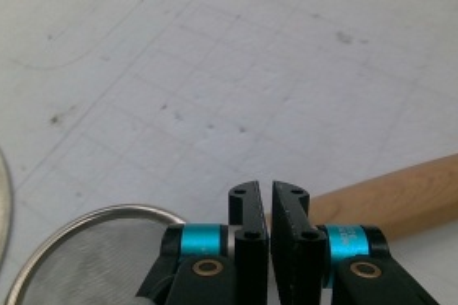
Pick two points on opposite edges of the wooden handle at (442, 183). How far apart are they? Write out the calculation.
Physical size ≈ 2.2 cm
Endpoints: (435, 160), (454, 219)
Size in pixels = √((454 - 435)² + (219 - 160)²) = 62 px
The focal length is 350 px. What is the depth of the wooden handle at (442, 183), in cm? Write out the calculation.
Depth = focal length · physical size / size in pixels = 350 · 2.2 / 62 = 12.4 cm
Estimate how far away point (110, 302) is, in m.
0.125
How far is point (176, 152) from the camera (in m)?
0.153
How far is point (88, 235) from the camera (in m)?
0.139
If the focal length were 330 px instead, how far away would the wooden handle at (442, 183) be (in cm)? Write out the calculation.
Depth = focal length · physical size / size in pixels = 330 · 2.2 / 62 = 11.7 cm
